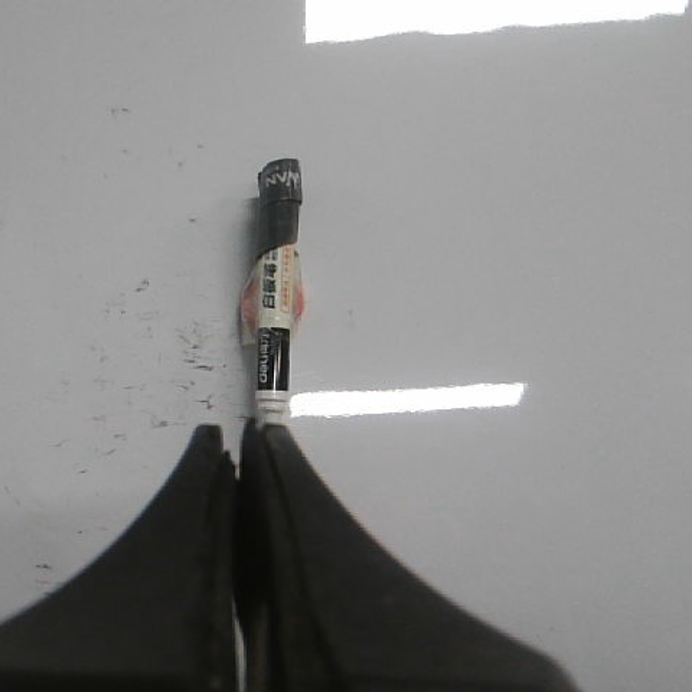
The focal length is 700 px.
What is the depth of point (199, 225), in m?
0.350
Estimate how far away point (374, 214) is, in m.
0.351
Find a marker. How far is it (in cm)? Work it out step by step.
Location: (274, 303)
Opposite edges: (244, 291), (300, 291)
Span in the image = 300 - 244 = 56 px
True span: about 2.6 cm
Depth = focal length * true span / span in the image = 700 * 2.6 / 56 = 32.5 cm
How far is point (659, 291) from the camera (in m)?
0.344
